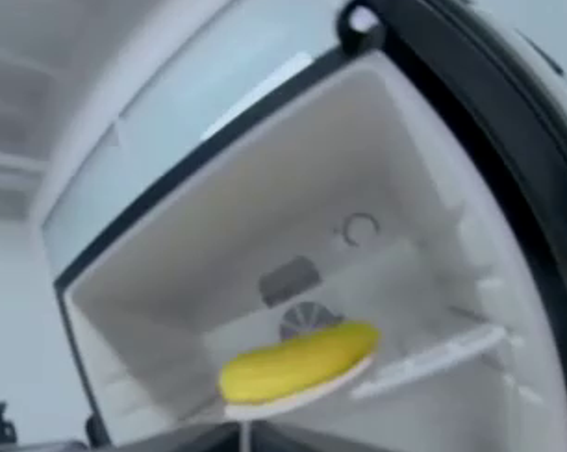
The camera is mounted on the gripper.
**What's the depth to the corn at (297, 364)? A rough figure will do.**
~213 millimetres

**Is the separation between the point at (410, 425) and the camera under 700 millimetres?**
yes

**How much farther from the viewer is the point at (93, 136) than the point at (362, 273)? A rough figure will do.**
~1030 millimetres

